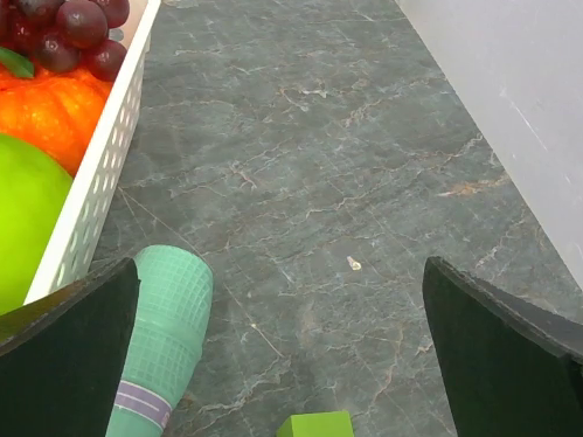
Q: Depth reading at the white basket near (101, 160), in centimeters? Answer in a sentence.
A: The camera sees the white basket near (101, 160) at a depth of 18.4 cm.
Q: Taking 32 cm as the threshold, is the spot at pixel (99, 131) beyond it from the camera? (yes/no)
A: no
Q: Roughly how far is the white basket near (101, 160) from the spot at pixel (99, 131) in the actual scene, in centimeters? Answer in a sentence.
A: Going straight from the white basket near (101, 160) to the spot at pixel (99, 131) covers 1.1 cm.
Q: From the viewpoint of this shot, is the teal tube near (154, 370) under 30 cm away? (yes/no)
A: yes
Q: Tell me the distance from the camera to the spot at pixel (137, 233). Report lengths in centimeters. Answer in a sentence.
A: In camera coordinates, the spot at pixel (137, 233) has a depth of 26.1 cm.
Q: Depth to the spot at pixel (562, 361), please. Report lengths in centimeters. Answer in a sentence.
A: The spot at pixel (562, 361) appears at a camera distance of 7.7 cm.
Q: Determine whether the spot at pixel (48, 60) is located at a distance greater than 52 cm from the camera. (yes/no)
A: no
